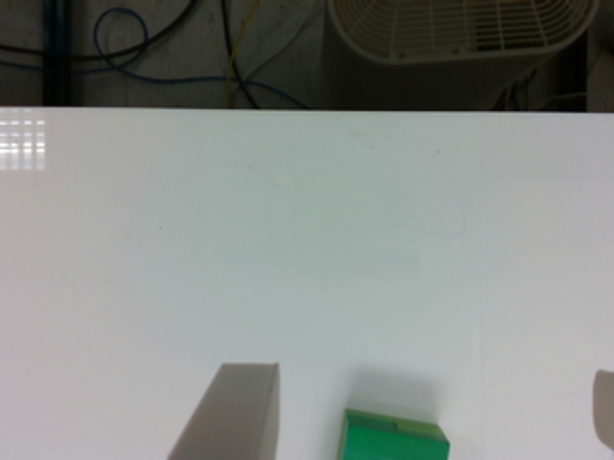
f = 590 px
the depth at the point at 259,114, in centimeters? 36.4
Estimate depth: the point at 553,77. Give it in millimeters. 1288
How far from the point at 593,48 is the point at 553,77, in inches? 3.8
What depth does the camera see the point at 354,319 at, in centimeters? 36.4
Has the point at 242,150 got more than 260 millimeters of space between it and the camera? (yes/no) Yes.
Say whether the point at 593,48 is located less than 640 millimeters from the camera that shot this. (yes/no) No.
